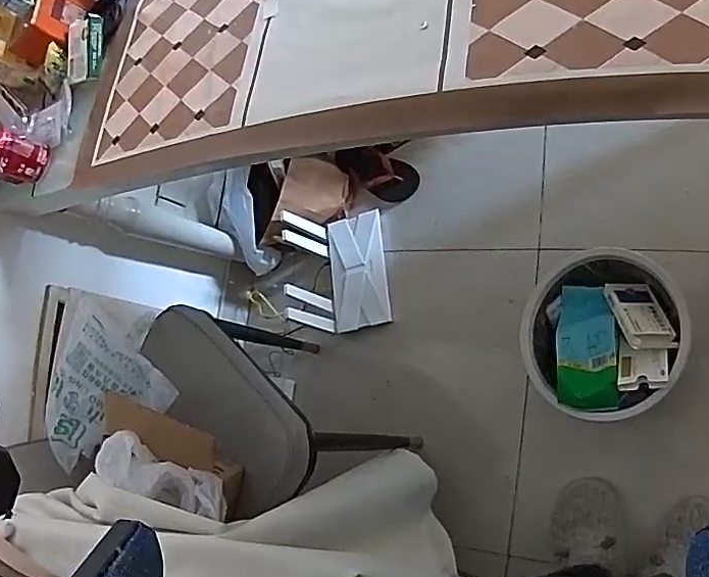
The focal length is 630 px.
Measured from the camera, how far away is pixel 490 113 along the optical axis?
0.502 m

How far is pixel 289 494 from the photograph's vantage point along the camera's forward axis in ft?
2.933

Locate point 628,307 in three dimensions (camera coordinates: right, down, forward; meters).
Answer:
(0.396, 0.023, 0.854)

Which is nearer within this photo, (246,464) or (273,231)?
(246,464)

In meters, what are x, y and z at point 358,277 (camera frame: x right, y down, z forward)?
(0.009, -0.025, 1.385)

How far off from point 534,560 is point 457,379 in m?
0.389

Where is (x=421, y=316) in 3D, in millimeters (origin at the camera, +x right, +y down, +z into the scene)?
(141, 57, 1316)

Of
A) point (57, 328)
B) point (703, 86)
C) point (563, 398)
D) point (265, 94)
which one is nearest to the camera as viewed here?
point (703, 86)

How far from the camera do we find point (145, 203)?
121.8 centimetres

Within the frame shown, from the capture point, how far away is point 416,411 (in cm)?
127.4

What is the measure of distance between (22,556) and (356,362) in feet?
2.766

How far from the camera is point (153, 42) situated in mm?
793

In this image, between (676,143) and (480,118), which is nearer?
(480,118)

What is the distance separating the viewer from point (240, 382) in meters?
0.955

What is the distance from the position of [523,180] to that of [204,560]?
94.6 cm

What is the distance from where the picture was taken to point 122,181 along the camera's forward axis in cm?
75.2

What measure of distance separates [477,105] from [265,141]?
0.224m

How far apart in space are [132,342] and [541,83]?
820 millimetres

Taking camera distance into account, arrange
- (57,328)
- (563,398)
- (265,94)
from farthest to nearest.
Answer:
1. (57,328)
2. (563,398)
3. (265,94)

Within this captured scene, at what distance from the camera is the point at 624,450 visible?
3.366 feet

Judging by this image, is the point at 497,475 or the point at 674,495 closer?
the point at 674,495

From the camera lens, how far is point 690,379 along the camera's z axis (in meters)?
0.990

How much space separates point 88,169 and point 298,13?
365 millimetres
